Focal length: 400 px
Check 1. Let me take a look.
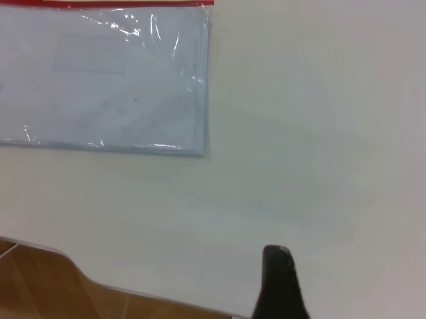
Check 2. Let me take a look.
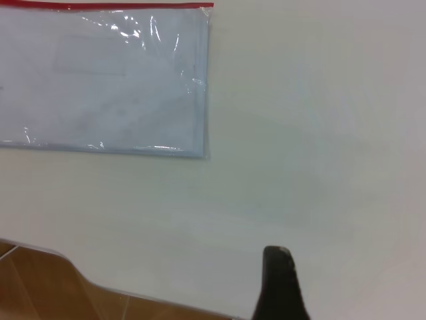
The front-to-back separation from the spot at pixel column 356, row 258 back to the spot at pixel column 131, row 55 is 0.085 m.
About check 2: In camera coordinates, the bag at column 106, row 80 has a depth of 0.537 m.
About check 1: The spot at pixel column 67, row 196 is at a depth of 0.470 m.
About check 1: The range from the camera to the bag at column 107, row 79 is 0.535 m.
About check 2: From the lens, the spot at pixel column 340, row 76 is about 0.575 m away.
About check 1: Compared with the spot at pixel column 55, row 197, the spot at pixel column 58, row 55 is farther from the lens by 0.076 m.
